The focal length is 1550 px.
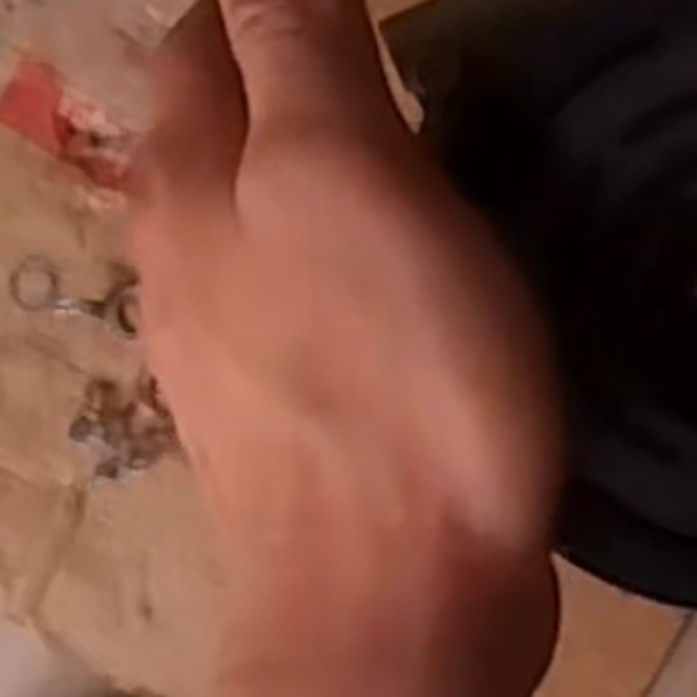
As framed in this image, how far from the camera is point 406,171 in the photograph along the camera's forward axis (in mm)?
232

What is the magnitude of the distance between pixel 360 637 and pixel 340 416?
0.031 m

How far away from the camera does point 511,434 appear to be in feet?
0.750

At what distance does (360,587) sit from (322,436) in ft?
0.074

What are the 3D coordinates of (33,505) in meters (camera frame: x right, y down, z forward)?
(-0.089, 0.044, 0.454)

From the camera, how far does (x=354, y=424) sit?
0.740 feet

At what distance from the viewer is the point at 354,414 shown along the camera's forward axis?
0.226m

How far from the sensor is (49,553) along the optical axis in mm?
457

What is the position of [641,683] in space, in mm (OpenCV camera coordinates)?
(84, 95, 452)

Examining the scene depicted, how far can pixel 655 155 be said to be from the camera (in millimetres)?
243

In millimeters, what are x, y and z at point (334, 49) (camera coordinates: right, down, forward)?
(-2, -46, 238)

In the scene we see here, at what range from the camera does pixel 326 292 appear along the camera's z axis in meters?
0.224

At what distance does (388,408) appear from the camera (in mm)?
225

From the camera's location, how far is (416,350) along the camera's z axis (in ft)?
0.733
